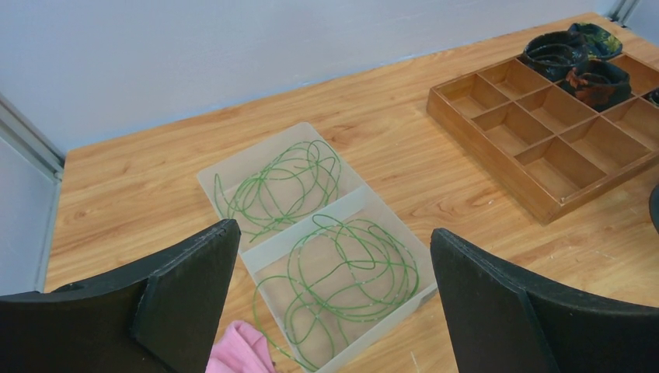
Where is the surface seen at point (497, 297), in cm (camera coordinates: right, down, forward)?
(4.2, 2.8, 8.7)

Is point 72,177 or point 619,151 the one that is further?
point 72,177

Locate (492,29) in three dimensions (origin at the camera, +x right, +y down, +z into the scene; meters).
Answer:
(0.324, -0.332, 0.686)

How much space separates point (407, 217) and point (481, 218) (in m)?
0.097

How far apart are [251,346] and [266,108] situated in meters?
0.398

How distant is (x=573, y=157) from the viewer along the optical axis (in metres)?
0.447

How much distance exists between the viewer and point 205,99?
0.584m

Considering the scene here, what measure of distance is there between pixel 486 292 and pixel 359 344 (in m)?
0.258

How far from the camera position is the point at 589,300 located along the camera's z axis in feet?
0.235

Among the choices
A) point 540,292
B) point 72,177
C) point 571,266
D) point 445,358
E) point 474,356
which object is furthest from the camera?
point 72,177

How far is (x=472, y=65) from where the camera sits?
2.123 ft

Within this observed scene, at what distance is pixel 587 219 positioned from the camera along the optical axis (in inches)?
17.04

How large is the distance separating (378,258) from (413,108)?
11.48 inches

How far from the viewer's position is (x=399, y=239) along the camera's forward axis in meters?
0.404

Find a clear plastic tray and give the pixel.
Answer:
(249,154)

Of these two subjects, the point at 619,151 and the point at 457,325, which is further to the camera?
the point at 619,151

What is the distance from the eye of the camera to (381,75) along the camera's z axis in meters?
0.640

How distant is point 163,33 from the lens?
19.07 inches
